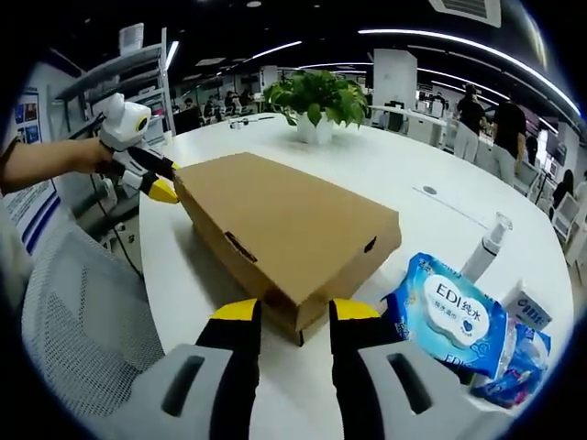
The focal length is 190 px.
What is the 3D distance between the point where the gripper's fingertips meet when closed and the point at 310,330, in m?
0.083

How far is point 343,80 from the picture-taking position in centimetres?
53.2

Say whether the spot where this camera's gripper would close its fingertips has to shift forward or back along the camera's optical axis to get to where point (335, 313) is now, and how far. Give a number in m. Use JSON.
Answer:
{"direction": "back", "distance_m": 0.037}

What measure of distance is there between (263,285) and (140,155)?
303 mm

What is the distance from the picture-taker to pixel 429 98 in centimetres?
369.0

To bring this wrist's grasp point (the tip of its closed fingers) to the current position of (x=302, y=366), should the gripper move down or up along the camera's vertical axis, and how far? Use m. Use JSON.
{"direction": "down", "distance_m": 0.091}

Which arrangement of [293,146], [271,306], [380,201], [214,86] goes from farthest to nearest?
[214,86] > [293,146] > [380,201] > [271,306]

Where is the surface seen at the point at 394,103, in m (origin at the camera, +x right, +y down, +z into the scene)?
(2.441, -2.765, 3.649)

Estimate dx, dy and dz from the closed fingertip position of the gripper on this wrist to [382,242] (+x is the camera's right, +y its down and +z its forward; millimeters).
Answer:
(64, -33, 27)

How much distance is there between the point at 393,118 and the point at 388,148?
403.2cm

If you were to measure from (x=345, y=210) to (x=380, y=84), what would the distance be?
5.974 meters

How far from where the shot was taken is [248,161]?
27.5 cm

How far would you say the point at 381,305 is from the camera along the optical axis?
7.62 inches

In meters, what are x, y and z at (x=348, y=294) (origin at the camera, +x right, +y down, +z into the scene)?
(0.043, 0.062, 0.140)

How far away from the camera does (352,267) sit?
0.127m

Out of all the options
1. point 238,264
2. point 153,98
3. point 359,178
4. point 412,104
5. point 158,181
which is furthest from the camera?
point 412,104

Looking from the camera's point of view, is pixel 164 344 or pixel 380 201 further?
pixel 380 201

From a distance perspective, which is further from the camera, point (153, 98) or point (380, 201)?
point (153, 98)

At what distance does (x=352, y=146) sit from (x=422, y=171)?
27.7cm

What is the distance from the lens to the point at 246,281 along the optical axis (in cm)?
13.7

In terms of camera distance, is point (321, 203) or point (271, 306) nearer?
point (271, 306)

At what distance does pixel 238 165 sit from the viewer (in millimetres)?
262

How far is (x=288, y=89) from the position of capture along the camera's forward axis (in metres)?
0.565

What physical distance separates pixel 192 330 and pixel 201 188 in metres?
0.169

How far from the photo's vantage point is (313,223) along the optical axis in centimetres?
15.1

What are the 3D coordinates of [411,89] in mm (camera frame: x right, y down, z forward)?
(3210, -3501, 3725)

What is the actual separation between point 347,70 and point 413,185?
6.494 metres
